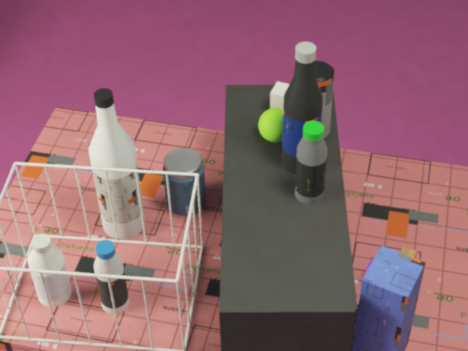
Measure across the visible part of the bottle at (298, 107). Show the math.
Physical size ≈ 5.8 cm
Opposite edges: (284, 107), (322, 109)
Apparent size = √((322 − 284)² + (109 − 107)²) = 38 px
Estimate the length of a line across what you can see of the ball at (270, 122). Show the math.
Physical size ≈ 5.2 cm
Opposite edges: (270, 109), (270, 140)
Apparent size = 140 − 109 = 31 px
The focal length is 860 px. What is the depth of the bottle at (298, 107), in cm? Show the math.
Depth = focal length × physical size ÷ apparent size = 860 × 5.8 ÷ 38 = 131.3 cm
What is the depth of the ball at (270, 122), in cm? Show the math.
Depth = focal length × physical size ÷ apparent size = 860 × 5.2 ÷ 31 = 144.3 cm
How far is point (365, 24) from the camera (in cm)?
340.3
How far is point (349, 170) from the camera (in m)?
1.644
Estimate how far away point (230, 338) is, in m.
1.250
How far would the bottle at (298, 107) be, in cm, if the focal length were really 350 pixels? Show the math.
Depth = focal length × physical size ÷ apparent size = 350 × 5.8 ÷ 38 = 53.4 cm
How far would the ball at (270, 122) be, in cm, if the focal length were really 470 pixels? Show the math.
Depth = focal length × physical size ÷ apparent size = 470 × 5.2 ÷ 31 = 78.8 cm
